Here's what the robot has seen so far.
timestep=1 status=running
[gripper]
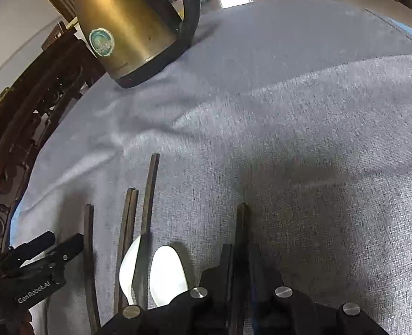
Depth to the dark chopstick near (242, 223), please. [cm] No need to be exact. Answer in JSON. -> {"estimate_cm": 13}
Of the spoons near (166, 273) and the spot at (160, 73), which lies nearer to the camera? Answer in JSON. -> {"estimate": "spoons near (166, 273)"}
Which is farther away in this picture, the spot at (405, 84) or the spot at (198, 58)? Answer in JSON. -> {"estimate": "spot at (198, 58)"}
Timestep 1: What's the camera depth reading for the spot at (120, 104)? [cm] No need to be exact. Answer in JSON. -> {"estimate_cm": 32}
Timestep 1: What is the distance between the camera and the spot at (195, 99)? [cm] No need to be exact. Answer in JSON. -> {"estimate_cm": 22}
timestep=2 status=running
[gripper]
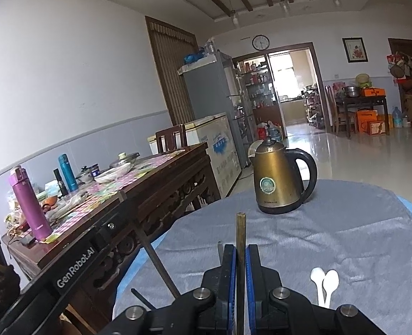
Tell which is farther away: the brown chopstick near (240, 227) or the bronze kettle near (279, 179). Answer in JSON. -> {"estimate": "bronze kettle"}
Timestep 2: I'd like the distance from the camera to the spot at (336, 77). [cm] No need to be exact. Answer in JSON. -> {"estimate_cm": 372}
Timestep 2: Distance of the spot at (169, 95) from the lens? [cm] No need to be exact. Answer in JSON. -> {"estimate_cm": 283}
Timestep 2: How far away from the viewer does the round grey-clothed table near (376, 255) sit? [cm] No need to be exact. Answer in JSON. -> {"estimate_cm": 33}
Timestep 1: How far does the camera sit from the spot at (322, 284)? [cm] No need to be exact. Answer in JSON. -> {"estimate_cm": 9}
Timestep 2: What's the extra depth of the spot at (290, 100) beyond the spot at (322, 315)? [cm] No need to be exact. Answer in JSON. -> {"estimate_cm": 441}
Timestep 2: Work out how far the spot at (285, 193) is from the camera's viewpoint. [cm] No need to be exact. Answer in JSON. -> {"estimate_cm": 62}
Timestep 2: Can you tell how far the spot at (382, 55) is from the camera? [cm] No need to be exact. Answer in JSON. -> {"estimate_cm": 307}
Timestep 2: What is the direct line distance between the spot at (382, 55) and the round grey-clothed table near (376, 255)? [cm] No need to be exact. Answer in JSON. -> {"estimate_cm": 506}
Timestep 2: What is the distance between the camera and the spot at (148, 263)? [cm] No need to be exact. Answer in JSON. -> {"estimate_cm": 59}
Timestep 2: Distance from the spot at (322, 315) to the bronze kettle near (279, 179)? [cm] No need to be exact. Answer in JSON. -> {"estimate_cm": 59}
